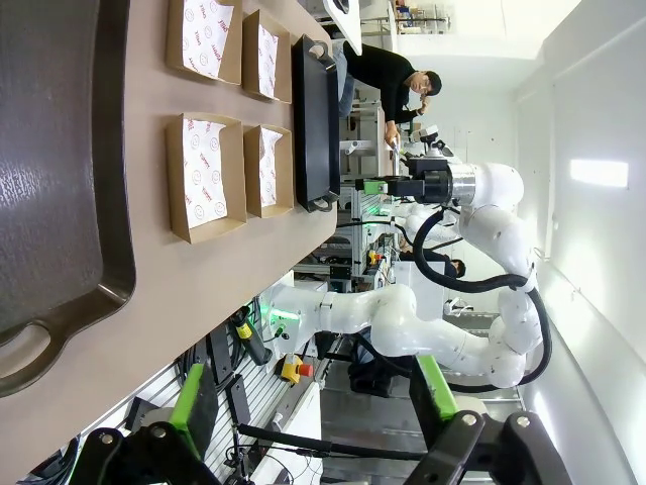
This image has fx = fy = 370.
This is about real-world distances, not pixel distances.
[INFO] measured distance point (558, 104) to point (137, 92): 3.979 metres
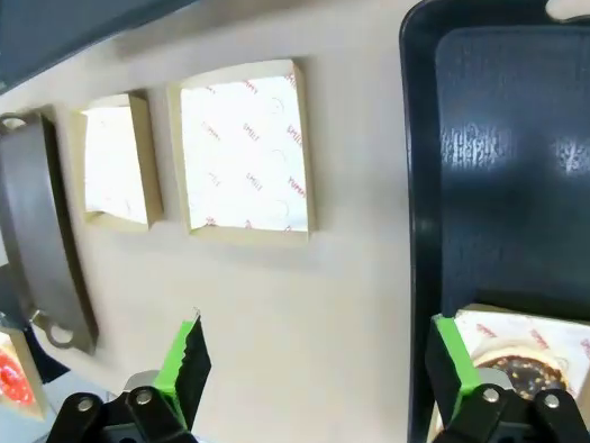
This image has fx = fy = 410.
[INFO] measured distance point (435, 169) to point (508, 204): 0.058 metres
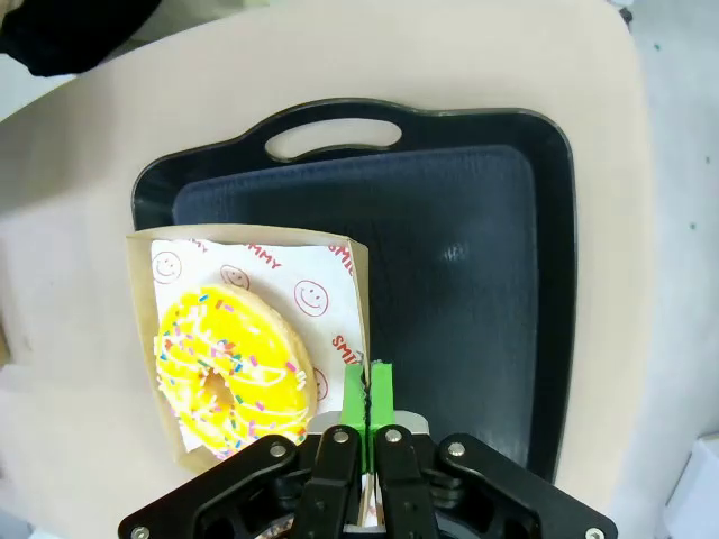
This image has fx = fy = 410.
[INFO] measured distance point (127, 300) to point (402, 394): 0.232 metres
